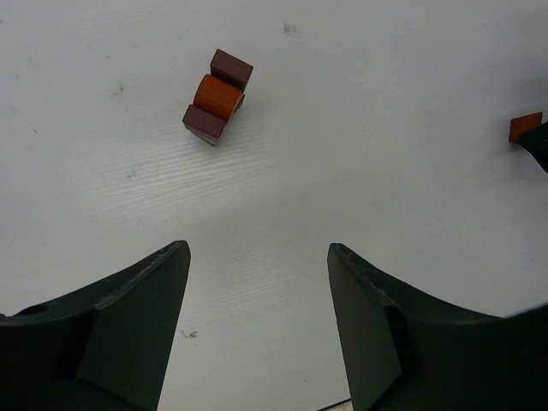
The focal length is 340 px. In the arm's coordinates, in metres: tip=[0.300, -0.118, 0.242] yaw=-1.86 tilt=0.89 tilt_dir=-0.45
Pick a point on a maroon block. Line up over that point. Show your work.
Maroon block: pixel (229, 68)
Where the gripper would land: (228, 225)
Gap right in the picture ≈ -0.007 m
Gap up in the picture ≈ 0.122 m
Picture right, in the arm's axes = (cos(yaw), sin(yaw)) = (cos(-1.86), sin(-1.86)) = (-0.285, -0.958)
Picture up, in the arm's axes = (-sin(yaw), cos(yaw)) = (0.958, -0.285)
Move = gap right × picture right + gap up × picture up = -0.007 × (-0.285, -0.958) + 0.122 × (0.958, -0.285) = (0.119, -0.028) m
New position = tip + move = (0.300, -0.118) + (0.119, -0.028) = (0.419, -0.146) m
Distance to move = √(0.119² + (-0.028)²) = 0.122 m
Lined up before the move (within 0.02 m)? 0.122 ≥ 0.02, so no
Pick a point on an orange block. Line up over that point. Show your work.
Orange block: pixel (217, 98)
Where the gripper would land: (228, 225)
Gap right in the picture ≈ -0.015 m
Gap up in the picture ≈ 0.101 m
Picture right, in the arm's axes = (cos(yaw), sin(yaw)) = (cos(-1.86), sin(-1.86)) = (-0.285, -0.958)
Picture up, in the arm's axes = (-sin(yaw), cos(yaw)) = (0.958, -0.285)
Move = gap right × picture right + gap up × picture up = -0.015 × (-0.285, -0.958) + 0.101 × (0.958, -0.285) = (0.101, -0.014) m
New position = tip + move = (0.300, -0.118) + (0.101, -0.014) = (0.401, -0.132) m
Distance to move = √(0.101² + (-0.014)²) = 0.102 m
Lined up before the move (within 0.02 m)? 0.102 ≥ 0.02, so no
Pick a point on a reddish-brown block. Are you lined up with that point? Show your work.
Reddish-brown block: pixel (520, 124)
Where the gripper would land: (228, 225)
Gap right in the picture ≈ 0.350 m
Gap up in the picture ≈ 0.122 m
Picture right, in the arm's axes = (cos(yaw), sin(yaw)) = (cos(-1.86), sin(-1.86)) = (-0.285, -0.958)
Picture up, in the arm's axes = (-sin(yaw), cos(yaw)) = (0.958, -0.285)
Move = gap right × picture right + gap up × picture up = 0.350 × (-0.285, -0.958) + 0.122 × (0.958, -0.285) = (0.017, -0.370) m
New position = tip + move = (0.300, -0.118) + (0.017, -0.370) = (0.317, -0.488) m
Distance to move = √(0.017² + (-0.370)²) = 0.370 m
Lined up (within 0.02 m)? 0.370 ≥ 0.02, so no
